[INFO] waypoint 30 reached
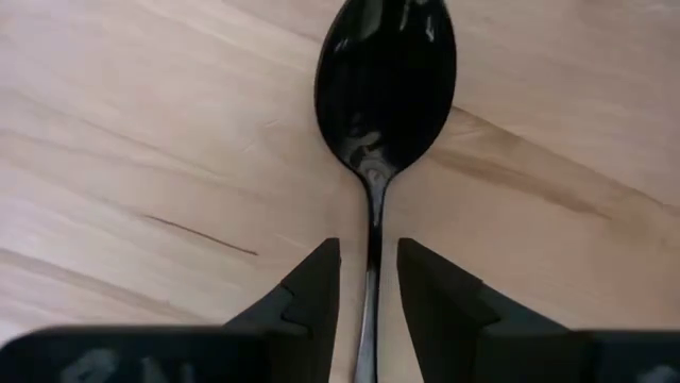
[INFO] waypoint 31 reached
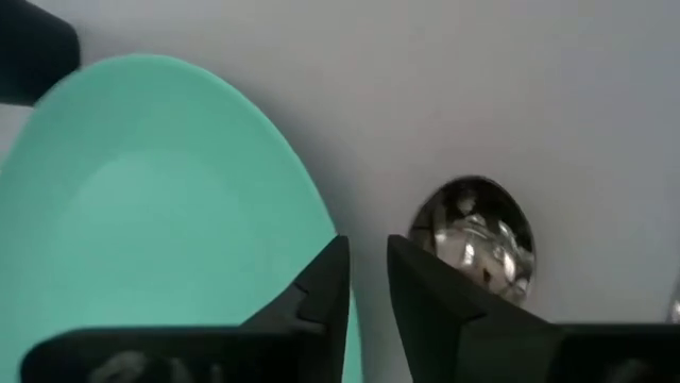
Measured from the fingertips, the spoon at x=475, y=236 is 0.033m away.
